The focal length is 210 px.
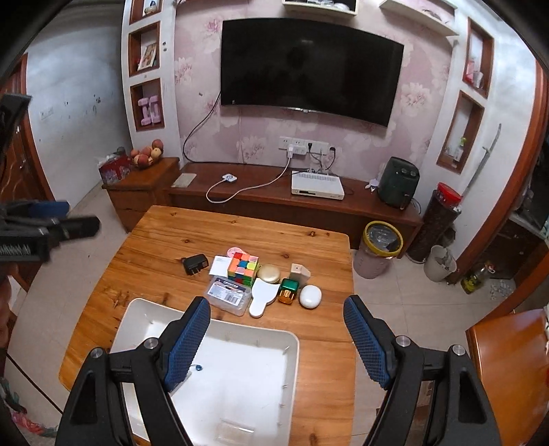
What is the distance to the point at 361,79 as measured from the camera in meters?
0.881

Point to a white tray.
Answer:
[240, 371]

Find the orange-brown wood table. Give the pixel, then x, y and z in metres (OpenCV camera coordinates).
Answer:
(154, 250), at (-0.331, 0.023, 0.503)

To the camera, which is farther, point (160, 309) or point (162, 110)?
point (162, 110)

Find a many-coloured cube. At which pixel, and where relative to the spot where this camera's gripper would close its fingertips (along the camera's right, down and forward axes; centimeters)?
[243,269], offset (-7.2, 1.8, 29.7)

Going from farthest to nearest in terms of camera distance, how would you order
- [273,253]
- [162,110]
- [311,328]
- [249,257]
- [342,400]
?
1. [162,110]
2. [273,253]
3. [249,257]
4. [311,328]
5. [342,400]

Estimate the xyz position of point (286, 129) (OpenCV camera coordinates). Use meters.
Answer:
(0.058, -0.741, 1.246)

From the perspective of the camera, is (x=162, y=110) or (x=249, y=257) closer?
(x=249, y=257)

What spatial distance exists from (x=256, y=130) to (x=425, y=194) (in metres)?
1.328

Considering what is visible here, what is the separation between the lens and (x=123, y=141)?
1.986m

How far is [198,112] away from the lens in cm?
118.0

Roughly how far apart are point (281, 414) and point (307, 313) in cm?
21.9

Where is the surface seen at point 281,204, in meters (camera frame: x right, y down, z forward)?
(0.020, -0.218, 1.221)

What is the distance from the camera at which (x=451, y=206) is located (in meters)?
1.011

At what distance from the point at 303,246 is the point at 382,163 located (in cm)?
117.5

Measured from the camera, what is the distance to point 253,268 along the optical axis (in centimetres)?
43.1

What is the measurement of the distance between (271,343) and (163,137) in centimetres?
151.0

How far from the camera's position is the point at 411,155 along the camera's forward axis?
1.221 m

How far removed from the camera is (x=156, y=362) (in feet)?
0.207

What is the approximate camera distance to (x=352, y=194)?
4.238ft
